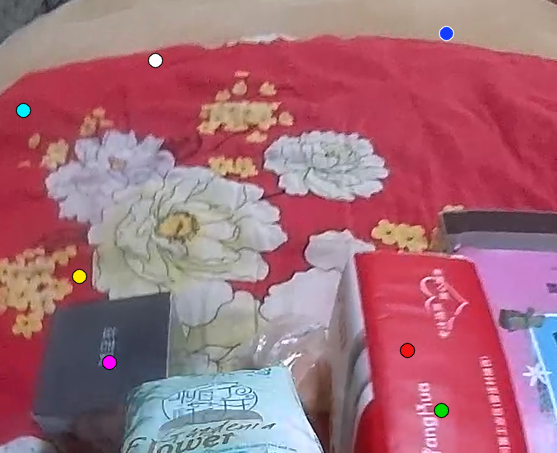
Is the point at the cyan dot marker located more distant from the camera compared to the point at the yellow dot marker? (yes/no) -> yes
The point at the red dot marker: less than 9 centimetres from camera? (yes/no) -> no
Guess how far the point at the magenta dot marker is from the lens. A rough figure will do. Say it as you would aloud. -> twenty-three centimetres
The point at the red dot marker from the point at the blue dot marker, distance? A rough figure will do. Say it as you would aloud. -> sixty-six centimetres
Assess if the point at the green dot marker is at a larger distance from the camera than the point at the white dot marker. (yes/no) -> no
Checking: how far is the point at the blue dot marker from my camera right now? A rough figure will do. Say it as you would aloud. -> seventy-one centimetres
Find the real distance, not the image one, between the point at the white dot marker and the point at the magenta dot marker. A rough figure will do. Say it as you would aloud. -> fifty centimetres
